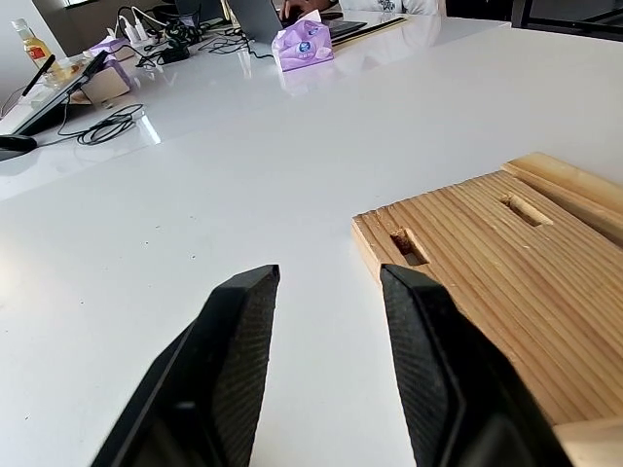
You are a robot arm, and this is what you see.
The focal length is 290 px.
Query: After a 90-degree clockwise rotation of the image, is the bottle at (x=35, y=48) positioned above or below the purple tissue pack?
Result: Above.
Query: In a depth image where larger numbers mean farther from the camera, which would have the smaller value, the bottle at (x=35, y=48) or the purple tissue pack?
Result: The purple tissue pack.
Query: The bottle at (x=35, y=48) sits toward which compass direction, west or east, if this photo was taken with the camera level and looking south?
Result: East.
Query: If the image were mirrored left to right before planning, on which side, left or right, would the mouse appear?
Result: Right.
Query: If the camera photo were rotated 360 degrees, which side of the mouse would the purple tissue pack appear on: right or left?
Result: Right.
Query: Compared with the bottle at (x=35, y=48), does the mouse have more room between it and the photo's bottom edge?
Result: No.
